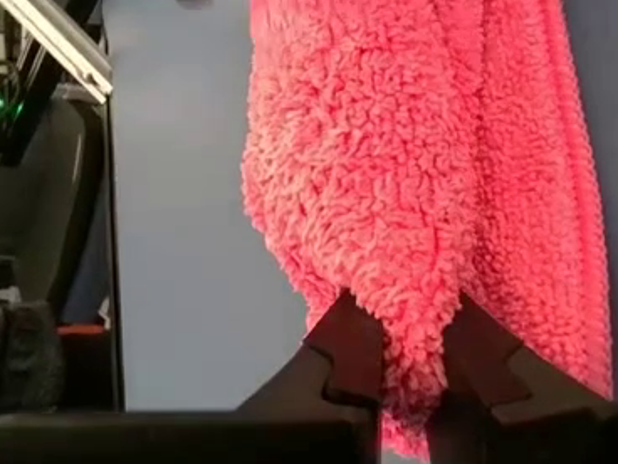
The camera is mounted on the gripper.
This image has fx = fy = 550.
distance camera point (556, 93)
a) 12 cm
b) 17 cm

a

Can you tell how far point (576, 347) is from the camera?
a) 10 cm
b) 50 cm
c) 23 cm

a

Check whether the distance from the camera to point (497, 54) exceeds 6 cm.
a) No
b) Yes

b

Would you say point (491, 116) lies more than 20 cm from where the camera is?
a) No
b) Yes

a

